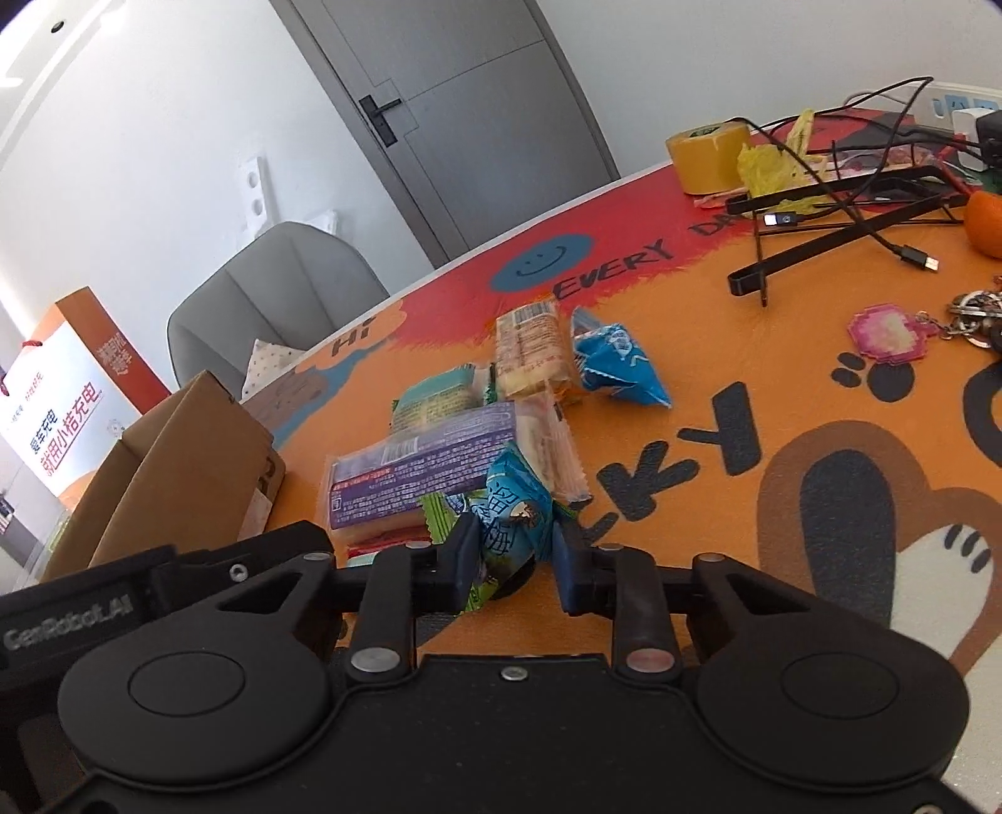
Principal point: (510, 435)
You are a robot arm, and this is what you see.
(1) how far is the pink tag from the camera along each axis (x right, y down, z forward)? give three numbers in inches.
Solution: (6.7, -1.5, 6.4)
